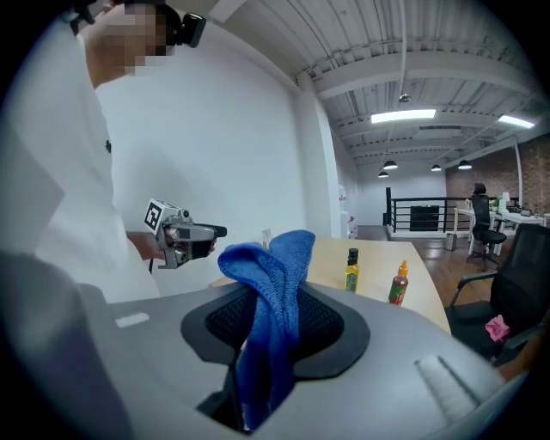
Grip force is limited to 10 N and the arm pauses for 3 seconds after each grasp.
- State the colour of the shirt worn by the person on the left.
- White
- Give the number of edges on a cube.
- 12
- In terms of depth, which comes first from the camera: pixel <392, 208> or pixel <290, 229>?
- pixel <290, 229>
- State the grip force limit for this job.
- 10 N
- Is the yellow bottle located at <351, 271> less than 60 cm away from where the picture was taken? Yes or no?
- yes
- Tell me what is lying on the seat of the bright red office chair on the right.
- The chair is black, not red; a pink cloth-like item is on it
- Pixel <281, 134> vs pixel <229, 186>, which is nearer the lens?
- pixel <229, 186>
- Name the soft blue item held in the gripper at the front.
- A cloth
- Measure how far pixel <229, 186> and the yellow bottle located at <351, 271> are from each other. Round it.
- 76 cm
